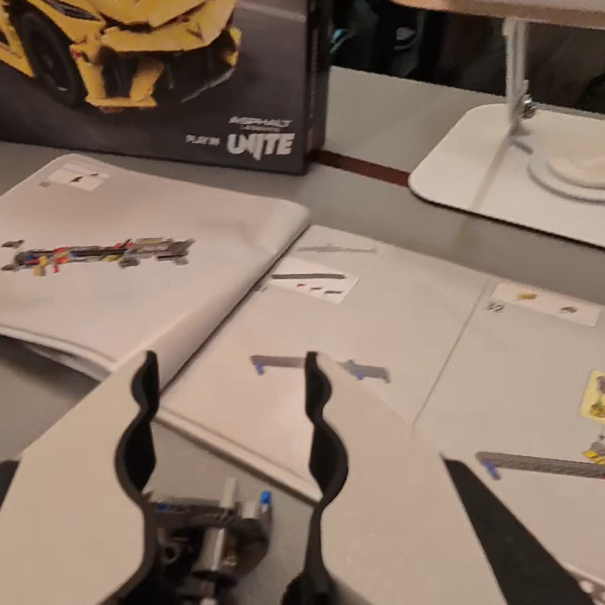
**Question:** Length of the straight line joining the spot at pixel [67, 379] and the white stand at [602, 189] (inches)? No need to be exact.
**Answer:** 15

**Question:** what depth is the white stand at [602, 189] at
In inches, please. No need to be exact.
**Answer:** 16

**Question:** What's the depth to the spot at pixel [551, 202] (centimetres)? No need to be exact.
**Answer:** 40

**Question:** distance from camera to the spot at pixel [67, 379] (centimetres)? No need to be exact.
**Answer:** 28

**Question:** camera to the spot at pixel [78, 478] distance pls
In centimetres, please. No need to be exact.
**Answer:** 8

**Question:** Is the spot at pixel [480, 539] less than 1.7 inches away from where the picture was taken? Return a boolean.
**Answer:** false

